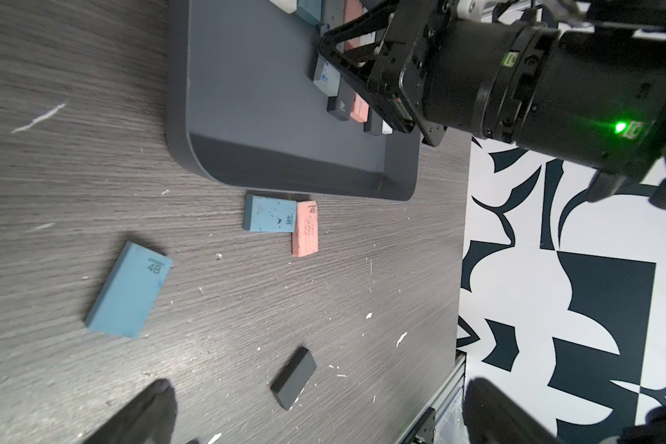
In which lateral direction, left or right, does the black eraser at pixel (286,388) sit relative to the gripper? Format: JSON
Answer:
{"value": "left"}
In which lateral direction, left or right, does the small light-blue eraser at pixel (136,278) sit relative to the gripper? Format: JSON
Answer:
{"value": "left"}
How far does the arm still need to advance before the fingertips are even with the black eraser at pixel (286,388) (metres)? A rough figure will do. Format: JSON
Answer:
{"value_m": 0.11}
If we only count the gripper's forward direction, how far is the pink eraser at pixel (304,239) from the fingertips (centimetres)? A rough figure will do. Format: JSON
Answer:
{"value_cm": 17}
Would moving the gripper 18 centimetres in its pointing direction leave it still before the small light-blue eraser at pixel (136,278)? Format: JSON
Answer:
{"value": false}
